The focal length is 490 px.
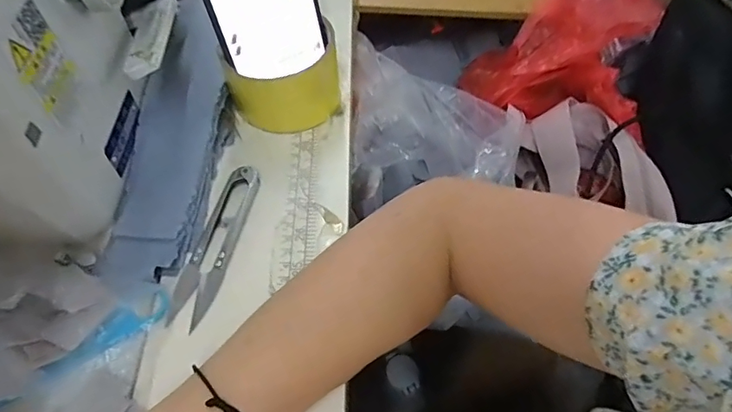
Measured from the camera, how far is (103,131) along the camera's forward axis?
0.320m

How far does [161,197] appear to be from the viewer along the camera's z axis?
340mm

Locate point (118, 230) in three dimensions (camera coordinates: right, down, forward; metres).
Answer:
(-0.164, 0.016, 0.329)

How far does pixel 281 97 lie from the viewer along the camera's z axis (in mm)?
361

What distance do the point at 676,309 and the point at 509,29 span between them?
49.9 cm

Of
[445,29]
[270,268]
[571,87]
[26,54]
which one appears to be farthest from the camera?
[445,29]

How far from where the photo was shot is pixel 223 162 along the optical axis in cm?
36.9

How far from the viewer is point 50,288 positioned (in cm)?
29.4

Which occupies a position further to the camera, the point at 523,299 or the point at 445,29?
the point at 445,29

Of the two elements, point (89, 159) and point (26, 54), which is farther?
point (89, 159)

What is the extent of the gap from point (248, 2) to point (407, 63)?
285mm

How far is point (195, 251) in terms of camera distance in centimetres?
32.9

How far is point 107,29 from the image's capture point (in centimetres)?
32.5

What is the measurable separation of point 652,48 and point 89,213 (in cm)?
58.9

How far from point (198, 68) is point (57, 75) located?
11.7 cm

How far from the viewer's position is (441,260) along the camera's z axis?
0.906 feet

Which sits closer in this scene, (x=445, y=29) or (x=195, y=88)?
(x=195, y=88)

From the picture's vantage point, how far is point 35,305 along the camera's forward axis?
286mm

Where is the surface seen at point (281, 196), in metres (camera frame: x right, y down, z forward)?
(-0.060, -0.007, 0.354)

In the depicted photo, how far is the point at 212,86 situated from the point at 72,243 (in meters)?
0.146

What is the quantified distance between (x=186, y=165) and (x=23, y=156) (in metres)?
0.107

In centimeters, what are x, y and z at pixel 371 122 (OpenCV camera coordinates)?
(0.5, -7.7, 45.7)

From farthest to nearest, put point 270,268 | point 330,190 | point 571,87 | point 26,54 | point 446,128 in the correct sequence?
point 571,87, point 446,128, point 330,190, point 270,268, point 26,54
